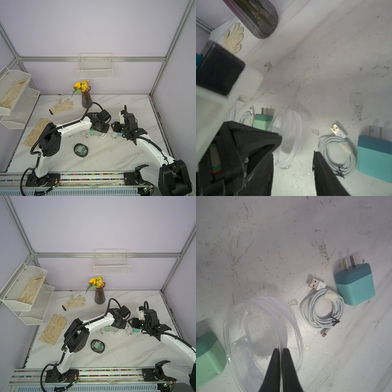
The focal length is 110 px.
Q1. How much distance separates the camera from point (312, 250)?
A1. roughly 16.4 cm

Q2. How much distance separates the camera from point (380, 385)?
A2. roughly 22.8 cm

Q3. How much distance separates the camera from point (325, 257)?
A3. roughly 17.0 cm

Q4. How much distance separates the camera from point (371, 245)?
A4. roughly 19.0 cm

